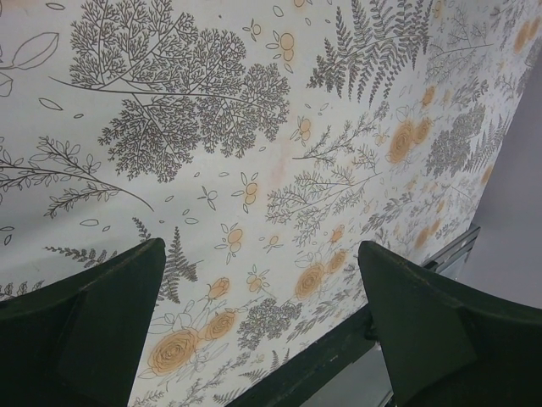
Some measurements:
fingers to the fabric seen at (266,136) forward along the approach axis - 4 in
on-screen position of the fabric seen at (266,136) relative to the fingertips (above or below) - above
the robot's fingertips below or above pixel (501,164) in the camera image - below
